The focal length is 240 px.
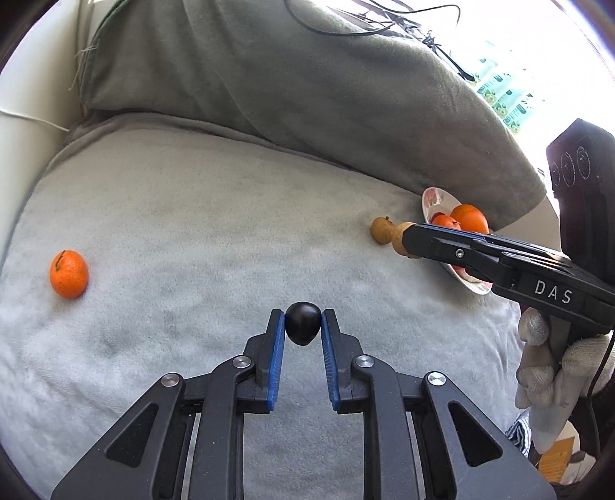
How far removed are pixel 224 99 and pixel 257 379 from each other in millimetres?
262

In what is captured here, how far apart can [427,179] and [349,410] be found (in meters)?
0.363

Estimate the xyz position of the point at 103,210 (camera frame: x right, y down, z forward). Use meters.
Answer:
(-0.182, -0.041, 0.156)

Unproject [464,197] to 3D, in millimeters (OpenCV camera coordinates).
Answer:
(295, -106, 352)

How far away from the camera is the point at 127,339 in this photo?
12.5 cm

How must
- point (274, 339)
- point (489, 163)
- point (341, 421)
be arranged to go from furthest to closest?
point (489, 163)
point (341, 421)
point (274, 339)

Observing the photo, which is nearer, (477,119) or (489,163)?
(477,119)

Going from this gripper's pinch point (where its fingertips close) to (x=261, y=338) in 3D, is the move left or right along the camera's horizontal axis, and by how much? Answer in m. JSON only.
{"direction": "left", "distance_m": 0.018}

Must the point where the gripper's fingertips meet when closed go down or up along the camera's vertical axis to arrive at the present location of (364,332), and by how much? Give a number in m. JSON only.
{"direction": "down", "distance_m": 0.034}

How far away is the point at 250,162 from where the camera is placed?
0.243 m

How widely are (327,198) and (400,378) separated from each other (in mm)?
216

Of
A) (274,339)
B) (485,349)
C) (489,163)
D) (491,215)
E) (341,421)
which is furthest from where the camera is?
(491,215)

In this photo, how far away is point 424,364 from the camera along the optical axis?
0.657 feet

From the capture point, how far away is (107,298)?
131 mm

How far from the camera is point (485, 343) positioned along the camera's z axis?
24.8 cm

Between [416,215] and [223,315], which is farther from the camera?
[416,215]

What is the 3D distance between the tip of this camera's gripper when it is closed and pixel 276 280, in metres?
0.067

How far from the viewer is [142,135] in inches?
8.05

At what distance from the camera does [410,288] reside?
242 millimetres

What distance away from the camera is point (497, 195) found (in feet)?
1.088

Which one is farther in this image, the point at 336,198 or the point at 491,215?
the point at 491,215

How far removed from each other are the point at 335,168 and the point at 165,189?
0.678 feet

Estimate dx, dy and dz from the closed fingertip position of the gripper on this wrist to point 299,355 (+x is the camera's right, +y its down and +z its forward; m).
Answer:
(-0.003, 0.041, 0.038)

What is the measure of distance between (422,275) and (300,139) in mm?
221

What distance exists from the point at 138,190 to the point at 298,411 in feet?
0.770

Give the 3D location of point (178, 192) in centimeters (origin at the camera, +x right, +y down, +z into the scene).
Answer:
(-11.7, -6.0, 19.5)

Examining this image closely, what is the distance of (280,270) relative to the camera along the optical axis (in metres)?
0.198
